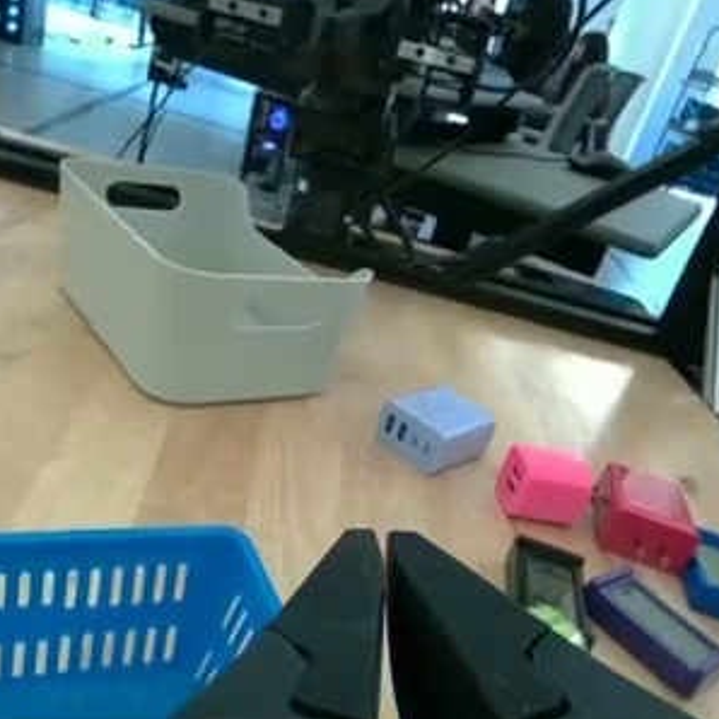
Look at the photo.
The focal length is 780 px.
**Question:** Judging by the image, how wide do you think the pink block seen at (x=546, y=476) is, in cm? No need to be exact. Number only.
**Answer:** 5

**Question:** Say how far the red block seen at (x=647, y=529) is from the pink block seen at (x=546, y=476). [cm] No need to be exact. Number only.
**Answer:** 6

